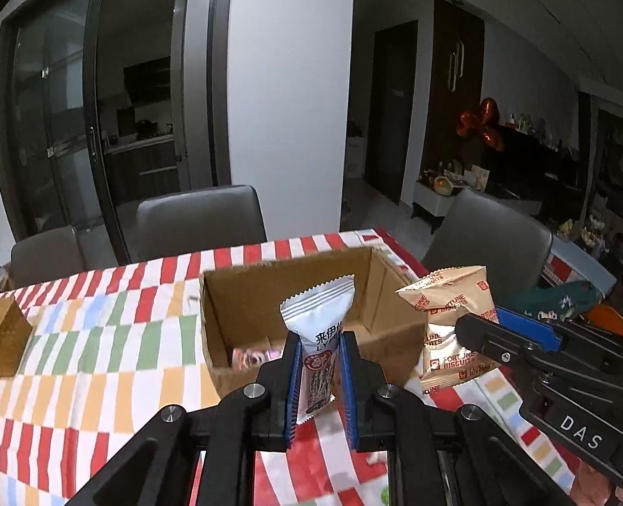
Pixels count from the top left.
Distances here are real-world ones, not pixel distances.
direct distance the spot at (436, 118)–the spot at (394, 154): 0.77 m
the spot at (546, 362) distance from viewpoint: 0.08 m
the spot at (394, 154) range from camera: 2.85 m
the spot at (157, 198) z-depth: 0.69 m
